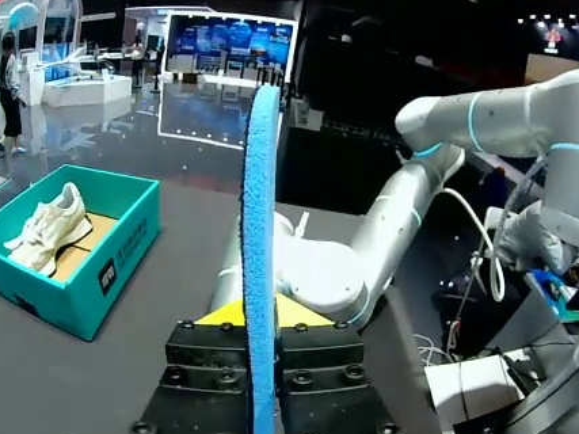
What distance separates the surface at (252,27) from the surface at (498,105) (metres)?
About 5.828 metres apart.

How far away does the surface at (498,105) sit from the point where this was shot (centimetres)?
Close to 29.3 centimetres.

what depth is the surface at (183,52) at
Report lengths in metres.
It's roughly 4.895 metres from the lens.

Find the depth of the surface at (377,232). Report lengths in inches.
Estimated at 17.8 inches.

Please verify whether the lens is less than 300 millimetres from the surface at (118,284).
Nope.

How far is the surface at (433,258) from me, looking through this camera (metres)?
Close to 2.139 metres.

